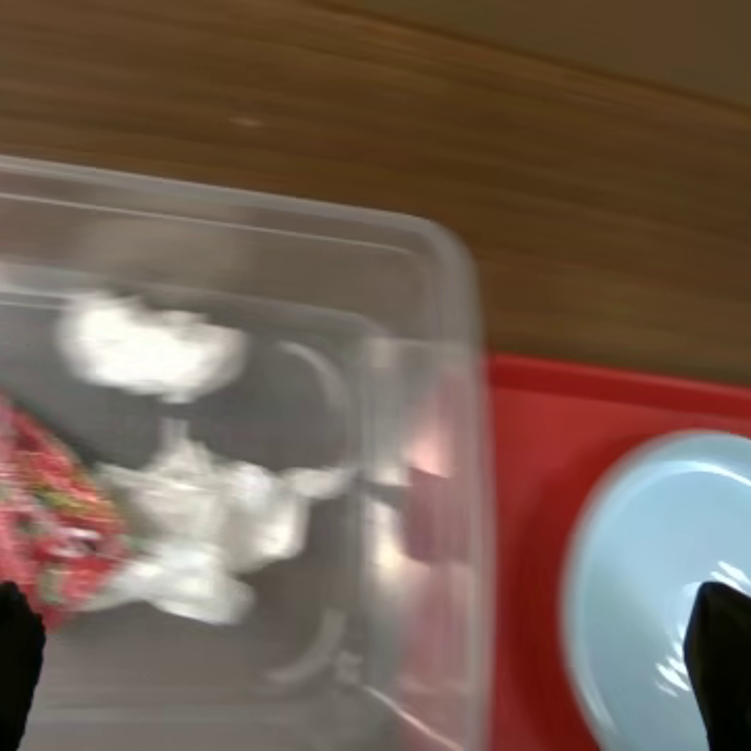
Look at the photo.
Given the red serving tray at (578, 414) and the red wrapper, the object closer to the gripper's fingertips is the red wrapper.
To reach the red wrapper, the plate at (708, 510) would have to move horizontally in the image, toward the left.
